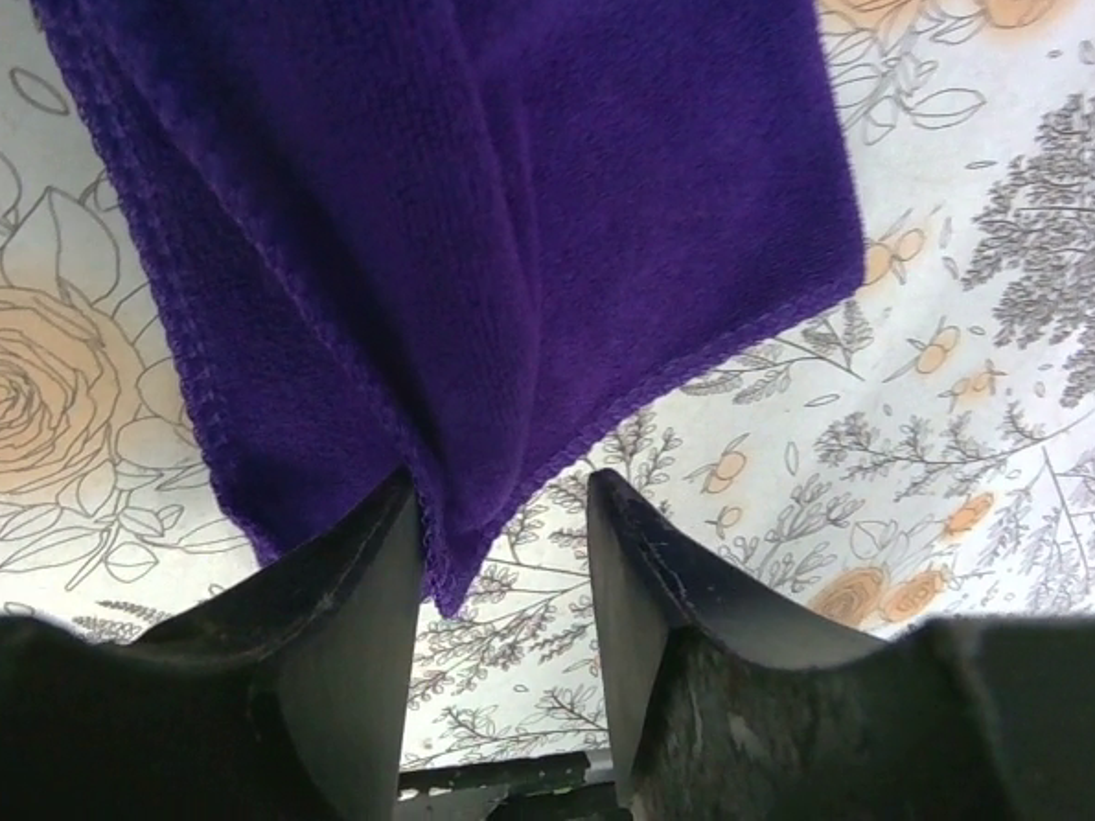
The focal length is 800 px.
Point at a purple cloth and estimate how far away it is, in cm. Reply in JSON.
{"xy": [472, 148], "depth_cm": 11.6}
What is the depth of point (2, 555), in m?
0.137
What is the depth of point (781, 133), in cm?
14.1
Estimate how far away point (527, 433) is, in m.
0.146
